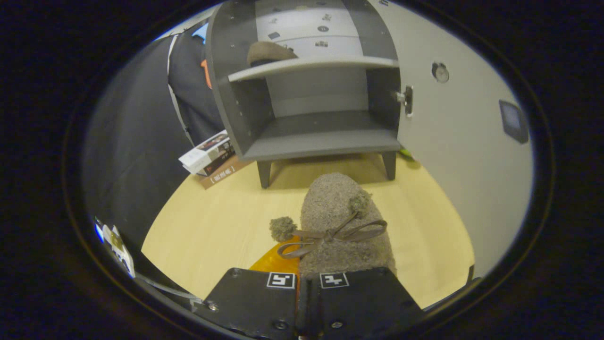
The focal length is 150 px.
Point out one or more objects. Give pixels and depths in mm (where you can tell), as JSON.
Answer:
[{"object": "grey shoe cabinet", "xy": [321, 141], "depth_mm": 310}, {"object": "fuzzy grey-brown slipper", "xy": [339, 222]}, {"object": "dark booth wall", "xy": [137, 141]}, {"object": "pale wooden floor", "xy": [212, 226], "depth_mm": 292}, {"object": "shelf", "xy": [311, 66]}]

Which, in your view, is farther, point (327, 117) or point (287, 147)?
point (327, 117)

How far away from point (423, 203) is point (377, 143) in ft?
0.652

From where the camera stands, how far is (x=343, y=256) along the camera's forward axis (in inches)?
3.21

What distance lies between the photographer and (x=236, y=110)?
0.891 feet

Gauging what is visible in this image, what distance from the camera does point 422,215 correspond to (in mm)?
241

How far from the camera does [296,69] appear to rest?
0.312 m

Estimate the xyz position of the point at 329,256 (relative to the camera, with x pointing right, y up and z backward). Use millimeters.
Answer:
(15, -63, -83)

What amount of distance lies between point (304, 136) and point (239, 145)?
149 millimetres

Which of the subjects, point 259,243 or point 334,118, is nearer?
point 259,243

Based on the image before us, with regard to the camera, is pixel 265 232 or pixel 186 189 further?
pixel 186 189

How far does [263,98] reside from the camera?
1.354 ft

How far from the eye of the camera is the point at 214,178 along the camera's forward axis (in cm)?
44.6

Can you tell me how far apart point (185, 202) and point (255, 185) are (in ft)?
0.906

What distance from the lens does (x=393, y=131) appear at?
0.309 m

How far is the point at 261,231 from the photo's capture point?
0.917 ft

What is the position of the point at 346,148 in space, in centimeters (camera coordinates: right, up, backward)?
(7.6, 5.1, -27.9)

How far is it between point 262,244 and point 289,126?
0.356m
